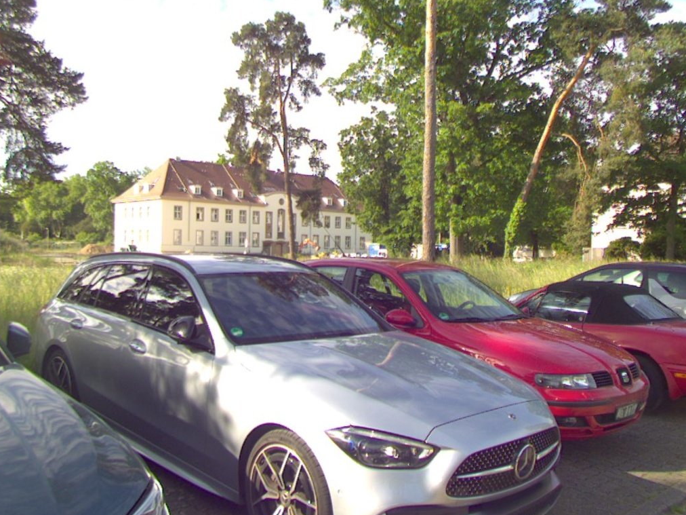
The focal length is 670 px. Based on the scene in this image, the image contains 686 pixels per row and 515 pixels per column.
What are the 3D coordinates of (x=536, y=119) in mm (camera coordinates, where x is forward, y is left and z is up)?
(51835, -14504, 10036)

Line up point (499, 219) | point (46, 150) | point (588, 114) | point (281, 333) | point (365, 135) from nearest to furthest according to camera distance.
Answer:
point (281, 333) → point (46, 150) → point (588, 114) → point (499, 219) → point (365, 135)

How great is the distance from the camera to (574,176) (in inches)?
1843

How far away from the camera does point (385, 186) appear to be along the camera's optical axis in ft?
264

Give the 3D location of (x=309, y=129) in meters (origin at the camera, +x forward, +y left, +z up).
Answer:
(59.34, 3.02, 10.85)

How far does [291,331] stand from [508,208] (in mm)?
53143

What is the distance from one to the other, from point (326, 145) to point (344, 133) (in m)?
18.6

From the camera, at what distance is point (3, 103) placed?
4279 centimetres

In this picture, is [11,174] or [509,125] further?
[509,125]

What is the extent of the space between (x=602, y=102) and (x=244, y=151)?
1137 inches

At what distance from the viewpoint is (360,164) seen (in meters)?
76.5

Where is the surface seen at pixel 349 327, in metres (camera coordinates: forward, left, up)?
(4.53, -0.04, -0.45)

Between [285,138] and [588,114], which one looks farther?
[285,138]

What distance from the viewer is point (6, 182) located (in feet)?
146

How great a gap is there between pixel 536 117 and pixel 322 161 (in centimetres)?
1816

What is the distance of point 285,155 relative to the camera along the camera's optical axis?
57.7 metres

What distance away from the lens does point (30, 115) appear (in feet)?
152

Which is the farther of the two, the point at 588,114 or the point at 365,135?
the point at 365,135

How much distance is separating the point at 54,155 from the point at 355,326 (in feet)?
155

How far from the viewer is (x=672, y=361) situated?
21.8 ft

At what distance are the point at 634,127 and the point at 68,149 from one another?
38.0m

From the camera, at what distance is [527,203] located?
1859 inches

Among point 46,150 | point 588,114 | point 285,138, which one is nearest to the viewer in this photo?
point 46,150
